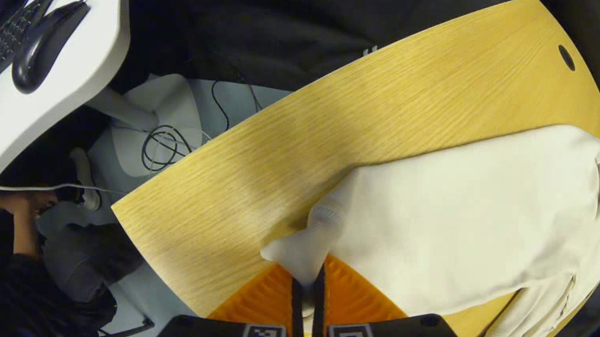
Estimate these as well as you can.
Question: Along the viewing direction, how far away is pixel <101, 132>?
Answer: approximately 107.1 centimetres

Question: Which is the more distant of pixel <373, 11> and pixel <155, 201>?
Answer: pixel <373, 11>

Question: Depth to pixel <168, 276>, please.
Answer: approximately 14.7 centimetres

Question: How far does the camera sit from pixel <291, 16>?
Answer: approximately 60.5 centimetres

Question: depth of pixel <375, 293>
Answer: approximately 9.9 centimetres

